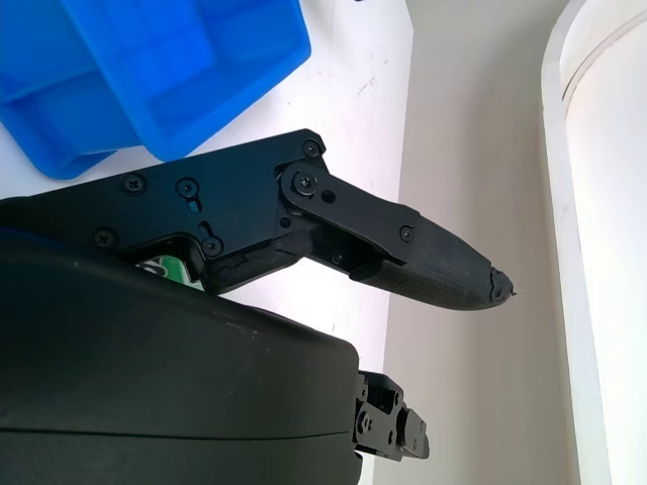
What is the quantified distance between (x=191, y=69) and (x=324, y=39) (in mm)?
265

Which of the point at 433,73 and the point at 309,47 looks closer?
the point at 309,47

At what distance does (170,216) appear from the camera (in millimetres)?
74

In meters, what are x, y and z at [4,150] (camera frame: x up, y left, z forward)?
(0.040, 0.140, 0.168)

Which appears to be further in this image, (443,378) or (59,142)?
(443,378)

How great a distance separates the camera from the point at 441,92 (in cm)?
91.4

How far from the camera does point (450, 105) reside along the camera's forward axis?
901 millimetres

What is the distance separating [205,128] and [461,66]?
2.981 ft

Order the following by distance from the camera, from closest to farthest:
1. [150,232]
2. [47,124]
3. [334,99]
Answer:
[150,232] < [47,124] < [334,99]

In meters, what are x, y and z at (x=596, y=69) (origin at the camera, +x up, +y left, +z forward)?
(0.389, -0.591, 0.877)

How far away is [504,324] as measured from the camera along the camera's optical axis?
0.726 metres

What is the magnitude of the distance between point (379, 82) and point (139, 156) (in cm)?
53.6

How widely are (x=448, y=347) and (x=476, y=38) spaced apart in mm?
721

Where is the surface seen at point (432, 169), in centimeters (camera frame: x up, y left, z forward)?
(16.3, -21.9, 87.0)

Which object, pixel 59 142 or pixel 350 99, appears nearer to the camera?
pixel 59 142

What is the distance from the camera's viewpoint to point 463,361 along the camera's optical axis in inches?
28.17

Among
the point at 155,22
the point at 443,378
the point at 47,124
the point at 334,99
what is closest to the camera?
the point at 47,124

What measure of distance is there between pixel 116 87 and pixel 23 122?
66mm

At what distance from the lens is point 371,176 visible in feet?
2.006

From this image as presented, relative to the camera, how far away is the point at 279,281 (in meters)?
0.365

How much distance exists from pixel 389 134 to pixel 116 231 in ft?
2.253

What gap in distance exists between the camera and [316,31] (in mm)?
467

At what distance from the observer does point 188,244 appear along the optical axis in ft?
0.251
